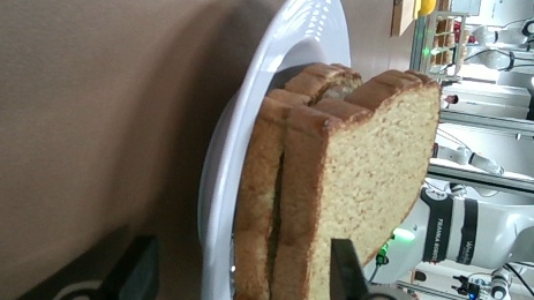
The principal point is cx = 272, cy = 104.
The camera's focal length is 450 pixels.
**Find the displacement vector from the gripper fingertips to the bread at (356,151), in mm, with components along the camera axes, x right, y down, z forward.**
(48, -41, 34)

